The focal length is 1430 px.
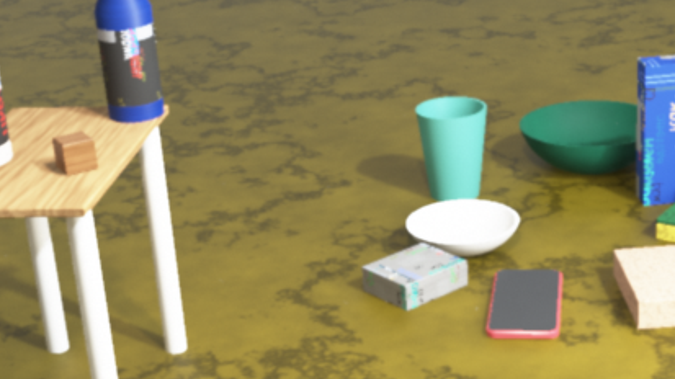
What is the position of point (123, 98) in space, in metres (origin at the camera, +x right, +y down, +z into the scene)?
(-0.188, -0.080, 1.274)

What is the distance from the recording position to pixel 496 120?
6.421 feet

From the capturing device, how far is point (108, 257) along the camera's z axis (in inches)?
63.44

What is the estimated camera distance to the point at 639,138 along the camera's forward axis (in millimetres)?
1629

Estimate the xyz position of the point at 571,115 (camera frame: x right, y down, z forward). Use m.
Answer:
(0.300, -0.096, 1.835)

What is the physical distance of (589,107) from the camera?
183.5cm

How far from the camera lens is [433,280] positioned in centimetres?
144.1

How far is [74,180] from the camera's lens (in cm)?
115.4

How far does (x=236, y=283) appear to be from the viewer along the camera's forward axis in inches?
59.88

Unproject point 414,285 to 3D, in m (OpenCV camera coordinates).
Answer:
(0.077, 0.095, 1.425)

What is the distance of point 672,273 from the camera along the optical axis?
139.6 centimetres

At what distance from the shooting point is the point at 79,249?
112.7 cm
